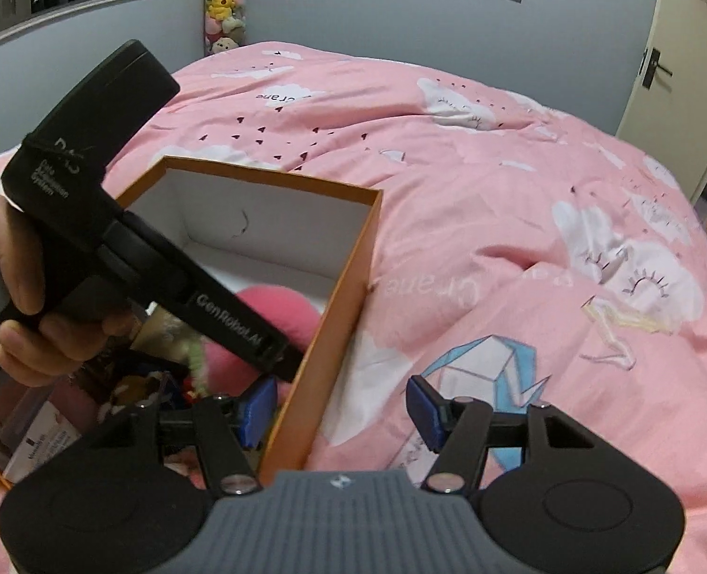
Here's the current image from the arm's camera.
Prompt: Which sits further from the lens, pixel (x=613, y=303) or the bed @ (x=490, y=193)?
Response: The bed @ (x=490, y=193), I'd say.

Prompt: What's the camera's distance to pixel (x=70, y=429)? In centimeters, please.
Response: Its depth is about 15 cm.

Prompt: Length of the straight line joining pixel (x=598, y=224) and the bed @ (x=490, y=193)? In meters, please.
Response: Straight line: 0.14 m.

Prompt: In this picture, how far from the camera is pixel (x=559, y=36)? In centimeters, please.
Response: Pixel (x=559, y=36) sits about 131 cm away.

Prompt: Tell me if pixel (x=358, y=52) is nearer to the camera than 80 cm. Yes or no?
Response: No.

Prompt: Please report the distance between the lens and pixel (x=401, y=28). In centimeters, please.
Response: 158 cm from the camera.

